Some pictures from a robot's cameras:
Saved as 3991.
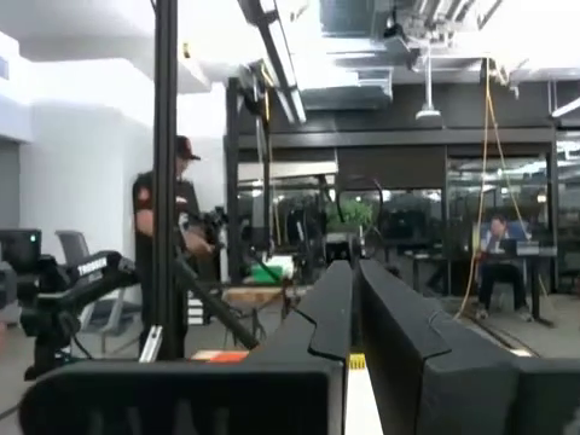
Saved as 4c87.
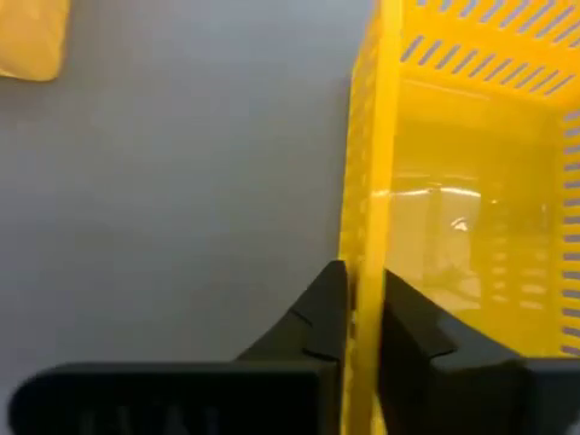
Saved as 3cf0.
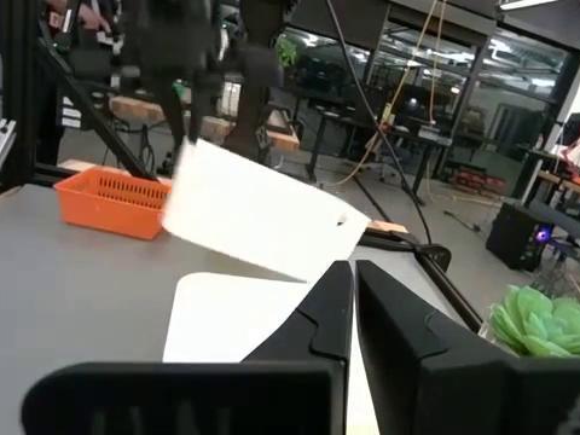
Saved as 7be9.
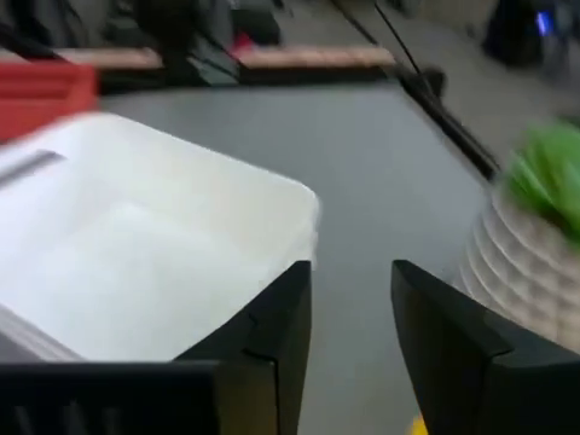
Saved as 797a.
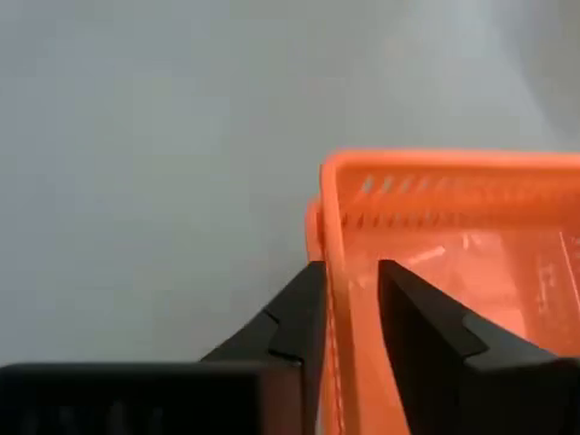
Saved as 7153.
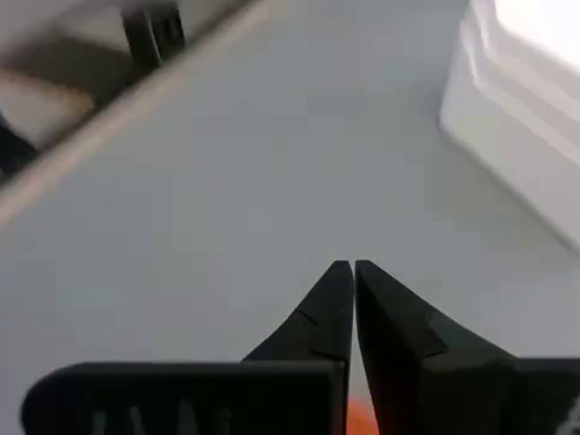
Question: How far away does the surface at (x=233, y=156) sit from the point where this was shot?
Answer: Around 1.0 ft.

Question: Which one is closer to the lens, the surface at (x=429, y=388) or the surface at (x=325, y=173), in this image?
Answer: I'd say the surface at (x=429, y=388).

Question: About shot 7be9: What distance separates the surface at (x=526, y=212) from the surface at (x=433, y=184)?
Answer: It's about 0.7 ft.

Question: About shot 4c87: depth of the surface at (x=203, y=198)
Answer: Roughly 0.4 ft from the viewpoint.

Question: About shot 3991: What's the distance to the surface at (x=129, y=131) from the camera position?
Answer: The camera is 12.8 ft from the surface at (x=129, y=131).

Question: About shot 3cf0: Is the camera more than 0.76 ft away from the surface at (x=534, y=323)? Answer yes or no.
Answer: Yes.

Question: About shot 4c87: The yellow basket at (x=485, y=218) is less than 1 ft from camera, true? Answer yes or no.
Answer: Yes.

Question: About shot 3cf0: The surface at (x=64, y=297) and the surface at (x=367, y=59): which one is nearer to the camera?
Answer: The surface at (x=64, y=297) is the nearer one.

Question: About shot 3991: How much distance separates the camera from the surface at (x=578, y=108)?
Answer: Close to 13.7 ft.

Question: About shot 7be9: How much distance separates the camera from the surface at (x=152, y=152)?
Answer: Roughly 1.0 ft from the viewpoint.

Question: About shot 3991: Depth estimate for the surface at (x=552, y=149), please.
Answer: About 13.8 ft from the camera.

